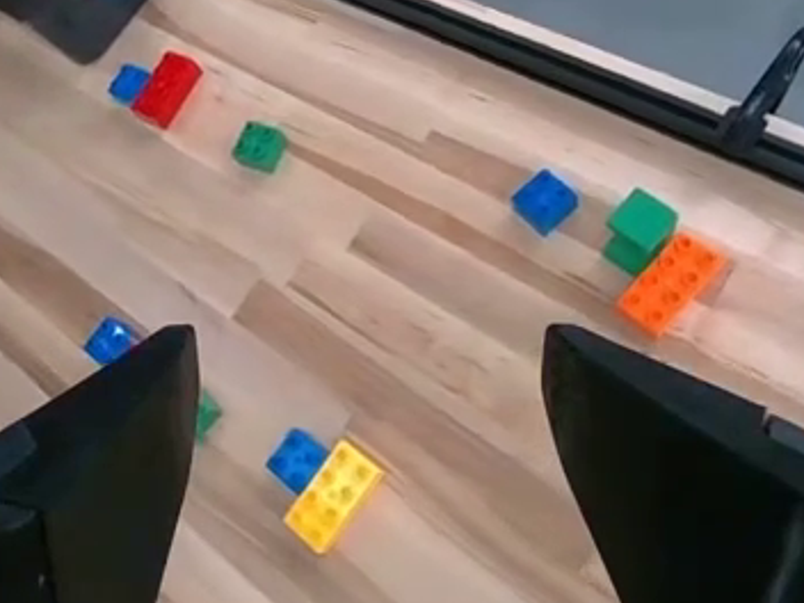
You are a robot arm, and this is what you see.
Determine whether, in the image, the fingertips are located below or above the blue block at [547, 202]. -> The fingertips appear below the blue block at [547, 202] in the image.
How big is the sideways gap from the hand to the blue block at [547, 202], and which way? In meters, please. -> Approximately 0.148 m to the right.
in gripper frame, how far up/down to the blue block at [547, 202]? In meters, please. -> The gripper should go 0.103 m down.
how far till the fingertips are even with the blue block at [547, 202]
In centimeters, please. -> 38.0 cm.
